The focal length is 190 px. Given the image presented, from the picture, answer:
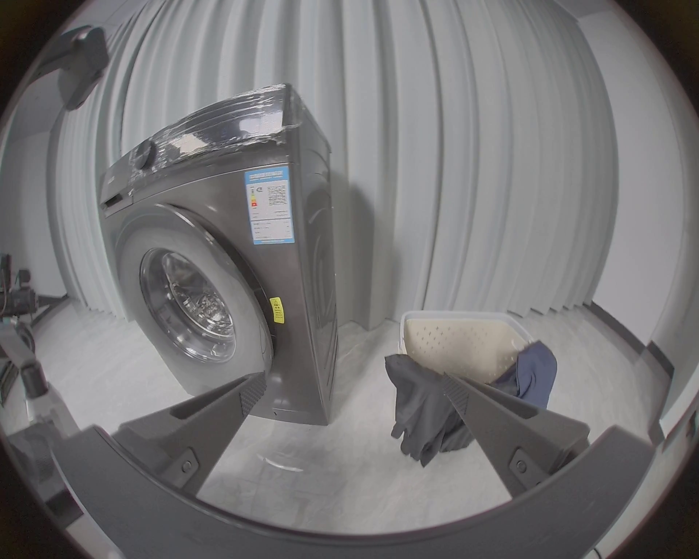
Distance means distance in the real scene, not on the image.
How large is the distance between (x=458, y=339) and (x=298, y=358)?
49.7 cm

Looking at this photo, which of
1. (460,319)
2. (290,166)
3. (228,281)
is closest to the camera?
(290,166)

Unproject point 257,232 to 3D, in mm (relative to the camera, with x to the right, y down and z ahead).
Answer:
(-139, -71, 266)

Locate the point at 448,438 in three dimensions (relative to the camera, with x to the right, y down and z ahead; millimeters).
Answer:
(219, 355, 314)

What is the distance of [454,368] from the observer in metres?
0.61

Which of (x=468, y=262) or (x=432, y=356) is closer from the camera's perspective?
(x=432, y=356)

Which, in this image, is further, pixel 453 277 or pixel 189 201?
pixel 453 277

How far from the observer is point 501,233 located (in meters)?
0.77

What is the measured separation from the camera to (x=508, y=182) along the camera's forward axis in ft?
2.19

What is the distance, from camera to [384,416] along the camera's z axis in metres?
0.56

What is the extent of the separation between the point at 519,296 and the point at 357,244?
3.577ft

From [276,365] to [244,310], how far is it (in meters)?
0.18

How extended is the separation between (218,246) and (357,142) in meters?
0.70

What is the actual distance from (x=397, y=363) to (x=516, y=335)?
0.40 metres

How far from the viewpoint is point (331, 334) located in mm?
593

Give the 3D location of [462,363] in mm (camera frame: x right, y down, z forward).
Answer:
(408, 303, 590)

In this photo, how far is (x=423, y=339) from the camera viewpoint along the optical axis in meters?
0.57

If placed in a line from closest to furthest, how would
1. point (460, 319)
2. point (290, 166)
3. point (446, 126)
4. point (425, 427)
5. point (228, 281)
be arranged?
point (290, 166)
point (228, 281)
point (425, 427)
point (460, 319)
point (446, 126)

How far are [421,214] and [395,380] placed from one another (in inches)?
25.85

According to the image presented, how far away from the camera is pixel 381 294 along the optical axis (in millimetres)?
928

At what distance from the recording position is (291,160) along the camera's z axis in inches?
8.93

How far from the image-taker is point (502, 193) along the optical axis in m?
0.68

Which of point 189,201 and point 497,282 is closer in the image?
point 189,201
